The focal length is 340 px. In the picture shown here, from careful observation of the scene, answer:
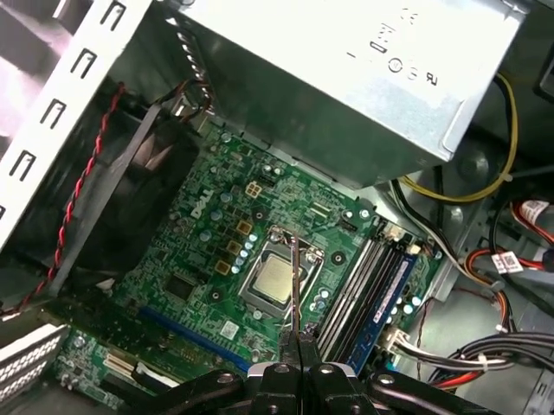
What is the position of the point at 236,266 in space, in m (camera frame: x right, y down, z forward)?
(-0.033, 0.045, 0.278)

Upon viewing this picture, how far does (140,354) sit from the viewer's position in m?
0.213

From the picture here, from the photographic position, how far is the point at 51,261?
14.1cm

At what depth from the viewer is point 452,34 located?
0.150 meters

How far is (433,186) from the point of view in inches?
11.92

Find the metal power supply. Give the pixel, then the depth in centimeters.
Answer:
[347,78], 14.7 centimeters

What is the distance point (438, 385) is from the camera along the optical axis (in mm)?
236

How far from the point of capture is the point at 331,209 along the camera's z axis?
288mm

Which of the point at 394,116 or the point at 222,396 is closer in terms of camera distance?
the point at 222,396

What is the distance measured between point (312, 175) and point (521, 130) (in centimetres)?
16.4

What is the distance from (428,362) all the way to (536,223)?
131 millimetres

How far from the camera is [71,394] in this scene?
271mm

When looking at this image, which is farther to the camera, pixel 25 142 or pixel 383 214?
pixel 383 214

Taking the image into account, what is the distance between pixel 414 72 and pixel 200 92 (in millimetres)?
142

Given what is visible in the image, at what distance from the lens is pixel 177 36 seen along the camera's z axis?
16.9cm

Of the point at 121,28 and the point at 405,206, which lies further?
the point at 405,206

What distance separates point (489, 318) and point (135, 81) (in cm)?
34.1

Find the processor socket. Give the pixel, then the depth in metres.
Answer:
[273,278], 0.279 metres

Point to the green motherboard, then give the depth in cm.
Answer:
[199,259], 28.2 cm

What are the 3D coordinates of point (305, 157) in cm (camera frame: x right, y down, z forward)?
(2.3, -4.3, 27.6)

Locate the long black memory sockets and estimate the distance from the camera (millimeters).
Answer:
(368, 289), 281 millimeters
